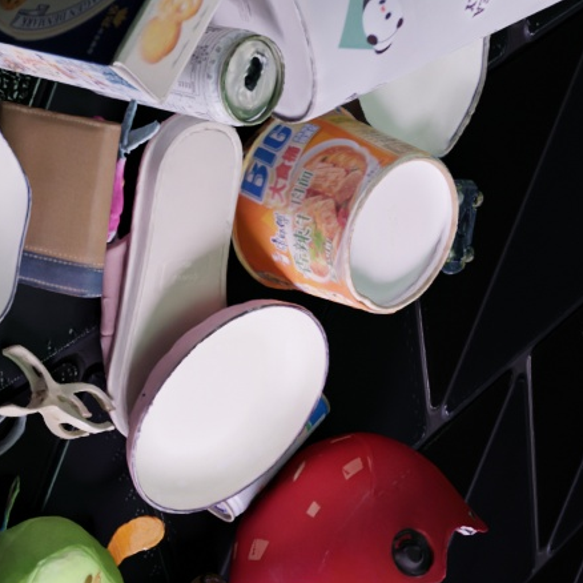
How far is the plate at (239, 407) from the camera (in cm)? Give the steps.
Edges: (312, 313), (142, 500)
True size ≈ 19.6 cm
Size in pixels = √((312 - 142)² + (500 - 313)²) = 253 px
Focal length ≈ 1220 px
Distance from the camera = focal length · true size / size in pixels = 1220 · 19.6 / 253 = 94.5 cm
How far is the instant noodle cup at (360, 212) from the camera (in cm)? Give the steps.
Edges: (235, 212), (460, 212)
True size ≈ 16.9 cm
Size in pixels = 460 - 235 = 225 px
Distance from the camera = focal length · true size / size in pixels = 1220 · 16.9 / 225 = 91.6 cm
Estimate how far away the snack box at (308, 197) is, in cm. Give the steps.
Edges: (337, 110), (337, 303)
True size ≈ 15.6 cm
Size in pixels = 303 - 110 = 193 px
Distance from the camera = focal length · true size / size in pixels = 1220 · 15.6 / 193 = 98.6 cm
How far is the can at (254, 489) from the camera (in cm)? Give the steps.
Edges: (218, 518), (330, 407)
True size ≈ 13.7 cm
Size in pixels = √((330 - 218)² + (518 - 407)²) = 158 px
Distance from the camera = focal length · true size / size in pixels = 1220 · 13.7 / 158 = 105.8 cm
